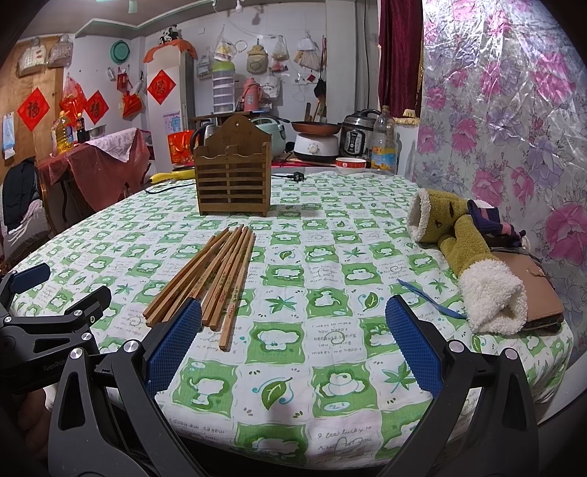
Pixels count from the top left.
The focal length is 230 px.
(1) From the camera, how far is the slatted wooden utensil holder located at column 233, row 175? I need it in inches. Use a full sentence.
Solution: The slatted wooden utensil holder located at column 233, row 175 has a depth from the camera of 15.8 in.
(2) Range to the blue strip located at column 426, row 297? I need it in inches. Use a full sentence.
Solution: From the lens, the blue strip located at column 426, row 297 is about 8.1 in away.
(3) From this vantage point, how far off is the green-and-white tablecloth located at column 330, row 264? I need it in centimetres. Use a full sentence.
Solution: The green-and-white tablecloth located at column 330, row 264 lies at roughly 27.7 cm from the camera.
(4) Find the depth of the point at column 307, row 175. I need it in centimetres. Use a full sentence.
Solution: In camera coordinates, the point at column 307, row 175 has a depth of 78.6 cm.
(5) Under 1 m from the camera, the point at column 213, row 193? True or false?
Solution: true
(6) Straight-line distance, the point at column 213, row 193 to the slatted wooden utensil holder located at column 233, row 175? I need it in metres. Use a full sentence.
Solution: The segment joining the point at column 213, row 193 and the slatted wooden utensil holder located at column 233, row 175 has a length of 0.056 m.
